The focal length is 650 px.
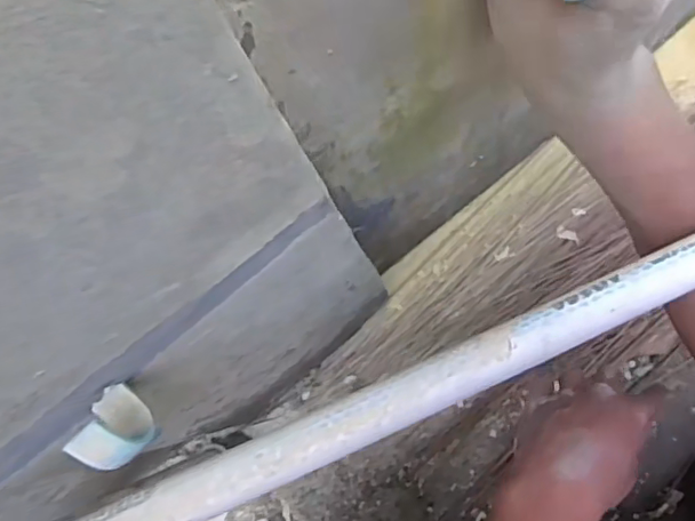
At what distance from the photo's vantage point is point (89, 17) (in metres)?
0.123

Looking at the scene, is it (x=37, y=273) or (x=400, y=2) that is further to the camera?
(x=400, y=2)

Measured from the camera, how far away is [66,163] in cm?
15.2

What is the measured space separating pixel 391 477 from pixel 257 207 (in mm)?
518

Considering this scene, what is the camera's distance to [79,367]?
0.826ft

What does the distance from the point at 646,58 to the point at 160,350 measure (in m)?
0.253

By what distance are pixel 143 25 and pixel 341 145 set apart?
0.645ft

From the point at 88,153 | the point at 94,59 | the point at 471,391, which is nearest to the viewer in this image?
the point at 94,59

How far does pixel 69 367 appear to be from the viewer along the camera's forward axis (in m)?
0.246

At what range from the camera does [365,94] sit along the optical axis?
29.5 cm

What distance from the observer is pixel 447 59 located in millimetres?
322

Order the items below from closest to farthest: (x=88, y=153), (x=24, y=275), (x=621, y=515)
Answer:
(x=88, y=153)
(x=24, y=275)
(x=621, y=515)

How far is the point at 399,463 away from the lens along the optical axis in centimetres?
68.6

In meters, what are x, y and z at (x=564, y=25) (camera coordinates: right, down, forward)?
(0.078, -0.084, 0.225)

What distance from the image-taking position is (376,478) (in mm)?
685

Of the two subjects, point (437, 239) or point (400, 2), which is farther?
point (437, 239)

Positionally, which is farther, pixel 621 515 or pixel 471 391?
pixel 621 515

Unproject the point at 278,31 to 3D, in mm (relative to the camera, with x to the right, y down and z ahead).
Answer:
(-20, -71, 211)

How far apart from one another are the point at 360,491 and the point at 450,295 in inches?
9.00

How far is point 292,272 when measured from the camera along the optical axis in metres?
0.337

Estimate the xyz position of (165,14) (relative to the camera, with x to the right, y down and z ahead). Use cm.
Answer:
(-3.3, -4.7, 13.3)

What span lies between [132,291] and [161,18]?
0.117m

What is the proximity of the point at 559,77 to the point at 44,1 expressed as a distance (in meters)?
0.193
